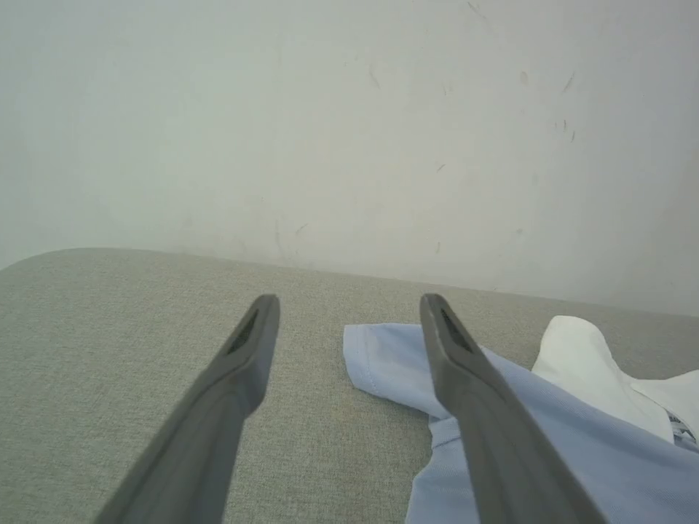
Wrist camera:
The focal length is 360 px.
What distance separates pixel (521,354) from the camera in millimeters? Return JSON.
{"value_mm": 330}
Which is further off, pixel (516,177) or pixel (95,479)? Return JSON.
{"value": "pixel (516,177)"}
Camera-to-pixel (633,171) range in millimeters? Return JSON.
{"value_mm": 527}
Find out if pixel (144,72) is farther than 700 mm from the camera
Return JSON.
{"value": false}
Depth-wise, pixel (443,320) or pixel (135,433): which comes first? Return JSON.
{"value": "pixel (443,320)"}
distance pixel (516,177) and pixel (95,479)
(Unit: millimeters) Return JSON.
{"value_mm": 576}
